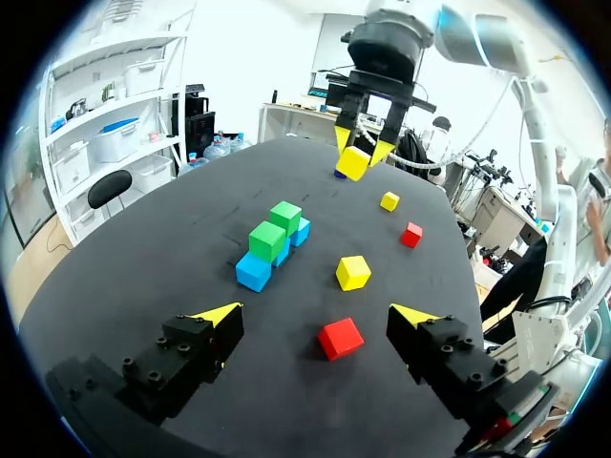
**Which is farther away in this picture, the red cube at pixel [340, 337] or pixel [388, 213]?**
pixel [388, 213]

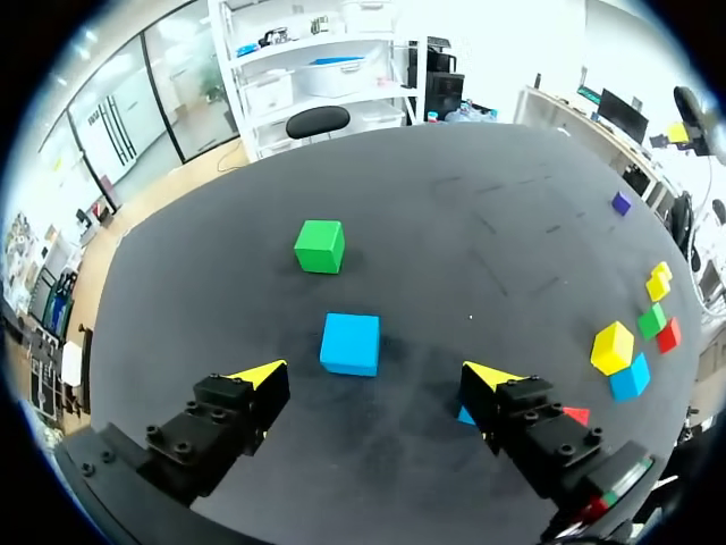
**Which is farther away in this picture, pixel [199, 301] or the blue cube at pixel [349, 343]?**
pixel [199, 301]

